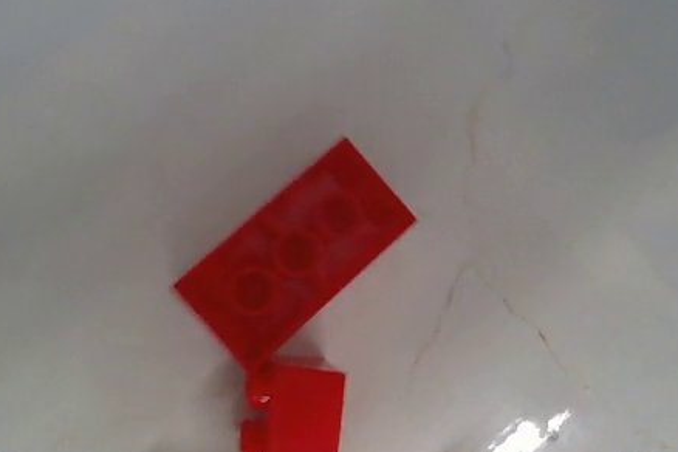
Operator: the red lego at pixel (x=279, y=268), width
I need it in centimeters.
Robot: 3.1
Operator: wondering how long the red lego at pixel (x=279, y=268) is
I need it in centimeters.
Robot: 6.2
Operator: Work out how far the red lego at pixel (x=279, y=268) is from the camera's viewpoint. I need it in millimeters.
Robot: 166
